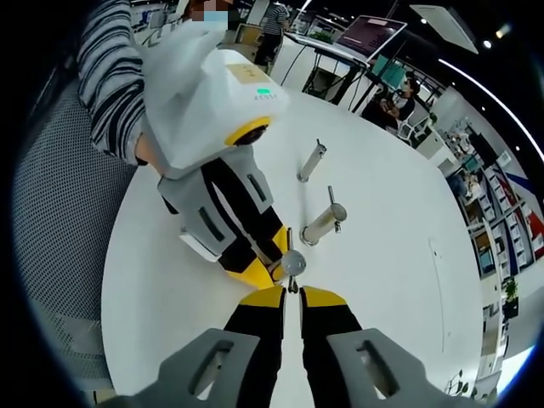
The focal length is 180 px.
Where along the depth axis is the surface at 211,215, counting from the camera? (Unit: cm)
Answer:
11 cm.
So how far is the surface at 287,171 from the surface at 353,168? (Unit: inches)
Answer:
6 in.
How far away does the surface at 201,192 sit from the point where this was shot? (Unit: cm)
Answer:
11 cm.
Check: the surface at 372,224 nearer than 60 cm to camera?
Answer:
Yes.
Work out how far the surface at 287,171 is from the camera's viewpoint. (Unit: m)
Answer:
0.26 m.
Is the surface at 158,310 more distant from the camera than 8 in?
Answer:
No.
